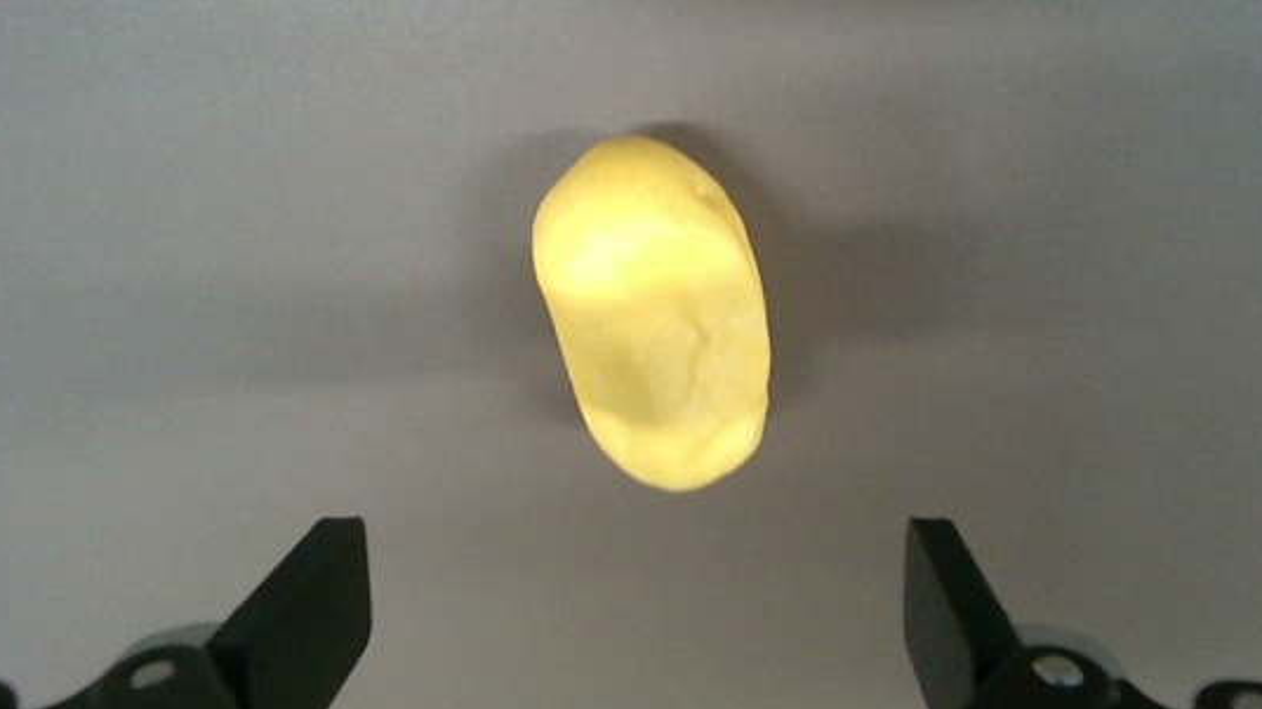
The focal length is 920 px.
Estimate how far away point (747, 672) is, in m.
0.299
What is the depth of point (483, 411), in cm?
26.8
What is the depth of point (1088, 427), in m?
0.269
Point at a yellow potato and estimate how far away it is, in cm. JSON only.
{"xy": [648, 276], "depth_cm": 20.9}
